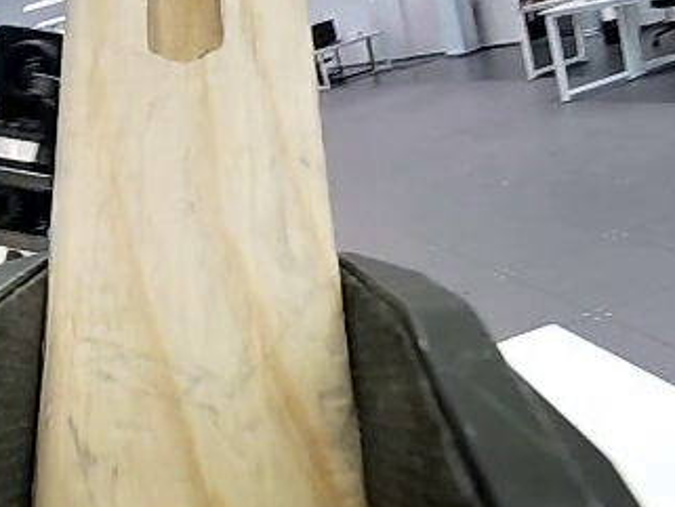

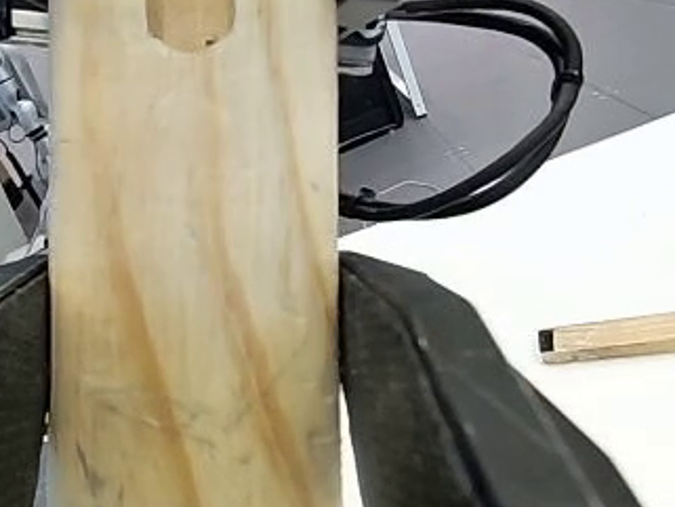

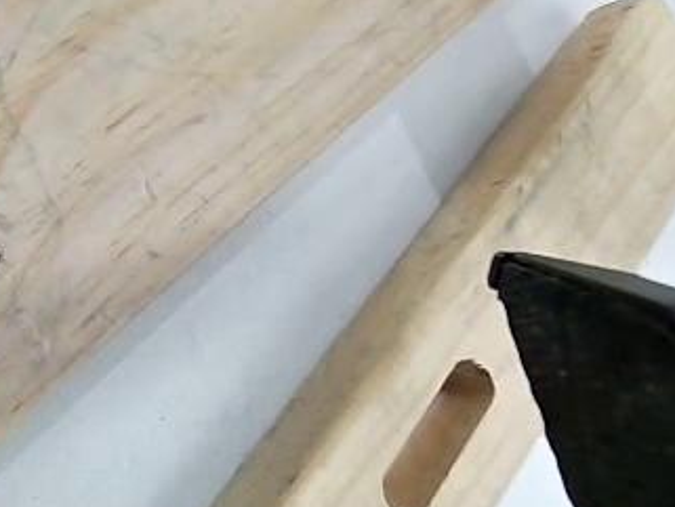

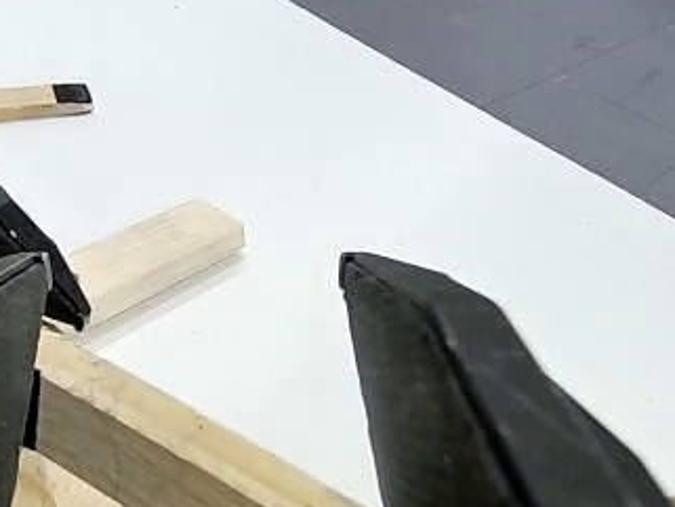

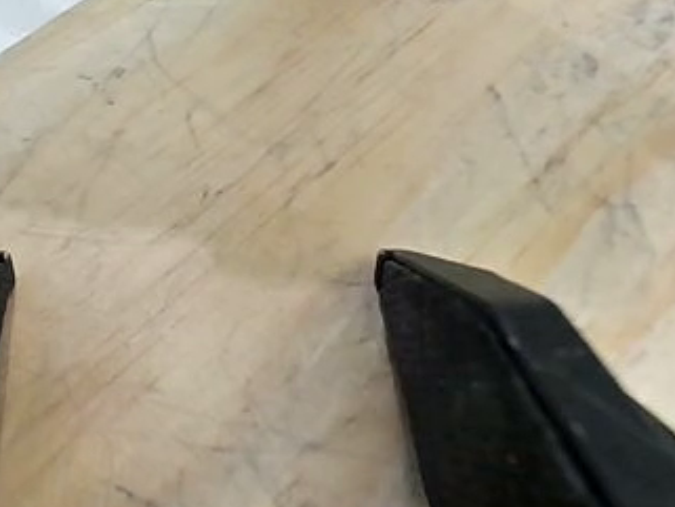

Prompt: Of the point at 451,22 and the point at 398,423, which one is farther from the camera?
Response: The point at 451,22.

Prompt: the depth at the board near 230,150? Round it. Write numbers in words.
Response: Twelve centimetres.

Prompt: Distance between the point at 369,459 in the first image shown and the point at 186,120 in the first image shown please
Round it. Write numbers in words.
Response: Five centimetres.

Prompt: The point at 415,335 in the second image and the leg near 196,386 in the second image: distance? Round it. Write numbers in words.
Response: Three centimetres.

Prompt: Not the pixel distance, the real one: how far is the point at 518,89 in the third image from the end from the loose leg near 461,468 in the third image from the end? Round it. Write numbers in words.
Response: Nine centimetres.

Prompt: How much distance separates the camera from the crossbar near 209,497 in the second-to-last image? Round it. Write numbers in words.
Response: Ten centimetres.

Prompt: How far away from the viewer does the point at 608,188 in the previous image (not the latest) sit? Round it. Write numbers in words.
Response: Forty-seven centimetres.

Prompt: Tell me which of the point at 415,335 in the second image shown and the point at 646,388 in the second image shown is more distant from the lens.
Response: The point at 646,388 in the second image shown.

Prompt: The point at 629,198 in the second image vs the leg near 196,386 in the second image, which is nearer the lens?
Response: The leg near 196,386 in the second image.

